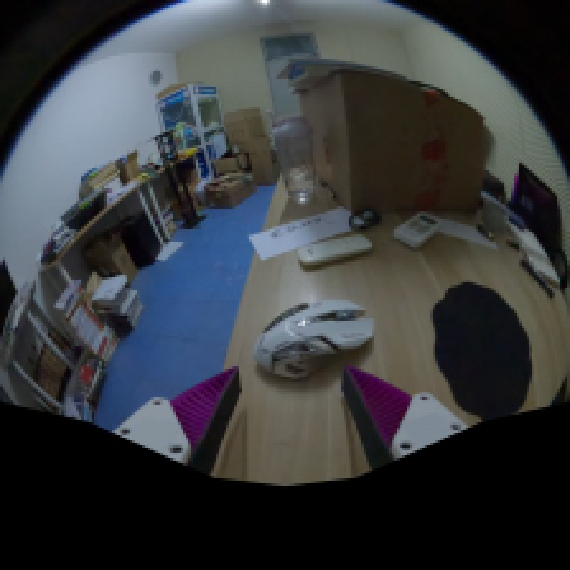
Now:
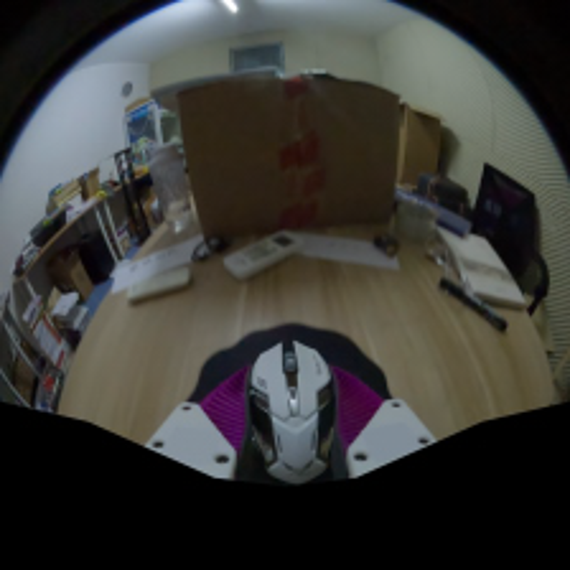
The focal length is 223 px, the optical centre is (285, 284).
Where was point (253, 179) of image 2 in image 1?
[401, 164]
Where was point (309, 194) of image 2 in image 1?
[436, 184]
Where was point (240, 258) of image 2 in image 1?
[408, 230]
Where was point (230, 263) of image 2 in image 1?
[403, 233]
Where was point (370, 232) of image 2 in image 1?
[471, 220]
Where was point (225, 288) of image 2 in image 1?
[406, 255]
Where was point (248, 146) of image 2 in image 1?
[401, 136]
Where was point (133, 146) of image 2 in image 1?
[172, 130]
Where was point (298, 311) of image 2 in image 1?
[465, 274]
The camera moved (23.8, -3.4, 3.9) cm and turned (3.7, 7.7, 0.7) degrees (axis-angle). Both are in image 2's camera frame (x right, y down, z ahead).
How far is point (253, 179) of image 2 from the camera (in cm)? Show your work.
Match in image 1: (401, 164)
Lens distortion: too large to triangulate
Estimated depth ~ 35.9 cm
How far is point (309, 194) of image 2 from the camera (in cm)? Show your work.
Match in image 1: (436, 184)
Lens distortion: too large to triangulate
Estimated depth ~ 39.3 cm
